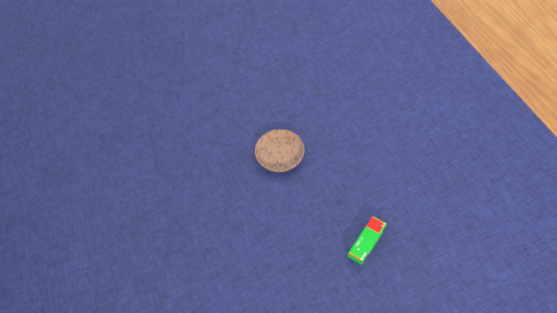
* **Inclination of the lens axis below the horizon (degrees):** 58°
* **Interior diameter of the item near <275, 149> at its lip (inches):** 2.5in
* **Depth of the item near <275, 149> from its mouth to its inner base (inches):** 0.3in
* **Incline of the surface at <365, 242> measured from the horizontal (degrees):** 0°
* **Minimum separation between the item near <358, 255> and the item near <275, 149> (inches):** 4.7in
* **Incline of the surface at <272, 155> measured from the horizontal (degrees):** 0°
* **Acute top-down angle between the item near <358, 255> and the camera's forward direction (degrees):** 40°
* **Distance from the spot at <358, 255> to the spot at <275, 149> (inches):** 7.3in
